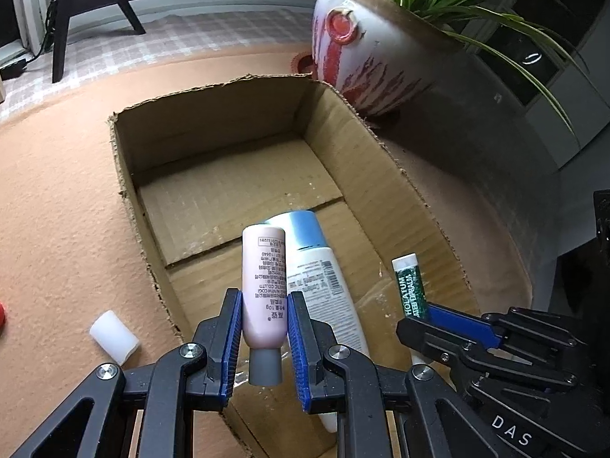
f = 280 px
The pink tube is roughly 1.8 cm across.
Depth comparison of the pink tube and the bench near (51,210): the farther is the bench.
